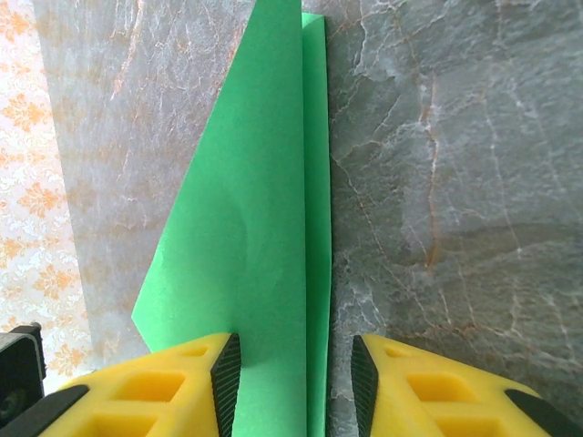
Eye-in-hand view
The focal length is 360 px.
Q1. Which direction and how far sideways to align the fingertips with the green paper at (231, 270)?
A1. 1.8cm left.

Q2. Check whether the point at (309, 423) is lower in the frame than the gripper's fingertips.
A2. Yes.

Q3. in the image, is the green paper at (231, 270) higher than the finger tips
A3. Yes.

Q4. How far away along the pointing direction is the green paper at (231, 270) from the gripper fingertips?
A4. Approximately 1.6cm.

